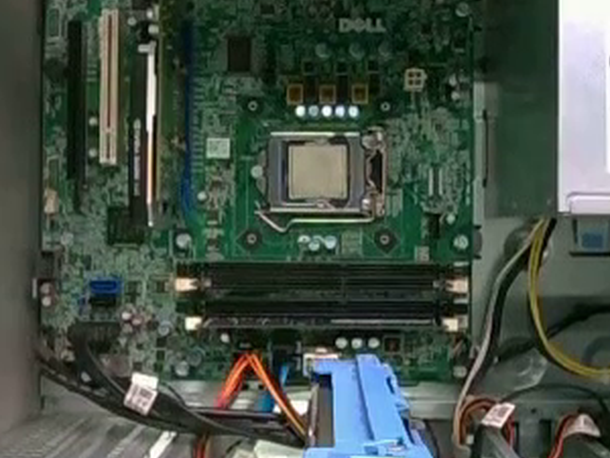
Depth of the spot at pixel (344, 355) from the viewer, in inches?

17.5 in

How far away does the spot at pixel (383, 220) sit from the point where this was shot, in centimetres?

45.1 cm

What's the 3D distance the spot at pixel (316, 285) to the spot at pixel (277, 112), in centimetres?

9.9 cm

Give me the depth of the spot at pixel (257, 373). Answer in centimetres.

41.7 cm

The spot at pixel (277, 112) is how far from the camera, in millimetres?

453 mm

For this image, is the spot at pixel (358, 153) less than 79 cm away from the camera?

yes

